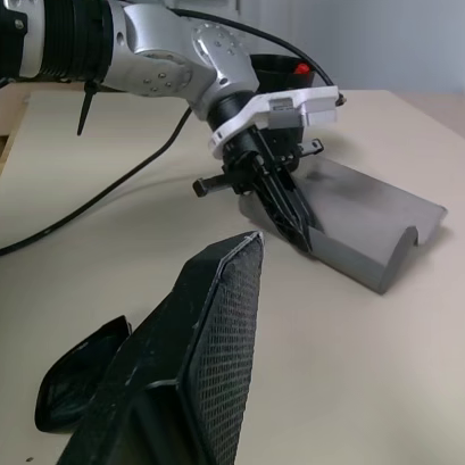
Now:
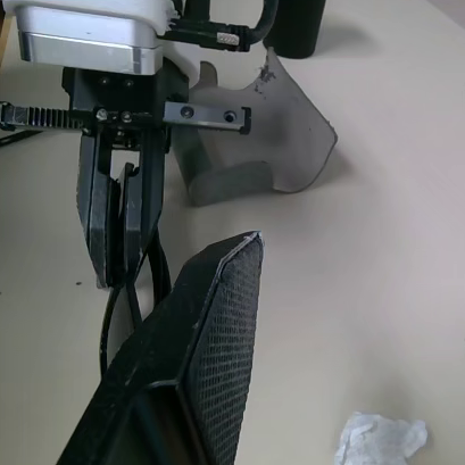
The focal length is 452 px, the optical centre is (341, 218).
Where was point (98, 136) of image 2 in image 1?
moved
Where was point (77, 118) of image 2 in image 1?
moved
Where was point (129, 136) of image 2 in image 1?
moved
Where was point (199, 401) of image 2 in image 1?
on the gripper
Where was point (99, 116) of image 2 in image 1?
moved
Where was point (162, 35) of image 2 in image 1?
moved
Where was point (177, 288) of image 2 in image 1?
on the gripper
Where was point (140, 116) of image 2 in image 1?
moved
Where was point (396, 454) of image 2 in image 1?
out of view
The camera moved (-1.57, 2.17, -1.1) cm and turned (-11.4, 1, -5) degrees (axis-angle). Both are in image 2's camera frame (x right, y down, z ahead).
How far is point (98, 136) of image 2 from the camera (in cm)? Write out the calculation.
In image 1: it moved, so can't triangulate
Depth ≈ 21.1 cm
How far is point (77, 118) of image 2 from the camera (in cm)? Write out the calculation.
In image 1: it moved, so can't triangulate
Depth ≈ 20.7 cm
